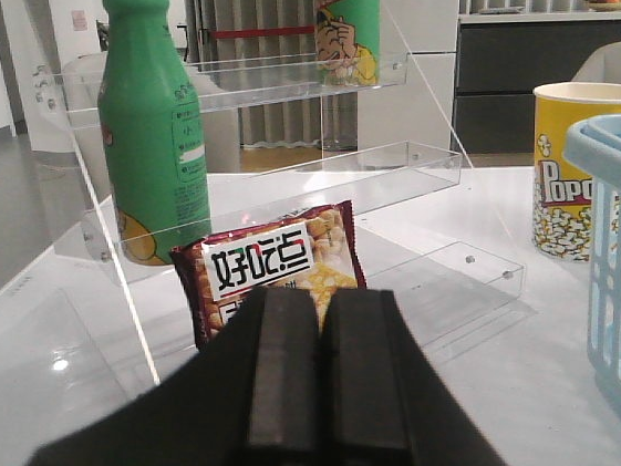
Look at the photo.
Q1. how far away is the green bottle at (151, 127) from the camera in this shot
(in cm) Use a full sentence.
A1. The camera is separated from the green bottle at (151, 127) by 34.8 cm.

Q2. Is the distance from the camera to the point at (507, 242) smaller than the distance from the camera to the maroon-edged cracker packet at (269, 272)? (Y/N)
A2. N

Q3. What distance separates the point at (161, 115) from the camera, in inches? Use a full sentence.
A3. The range from the camera to the point at (161, 115) is 13.7 in.

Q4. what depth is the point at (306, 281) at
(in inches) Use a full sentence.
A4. Relative to the camera, the point at (306, 281) sits at a depth of 15.3 in.

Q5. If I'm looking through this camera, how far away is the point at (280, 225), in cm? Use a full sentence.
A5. From the viewpoint of this photo, the point at (280, 225) is 38.2 cm away.

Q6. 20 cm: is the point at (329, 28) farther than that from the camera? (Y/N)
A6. Y

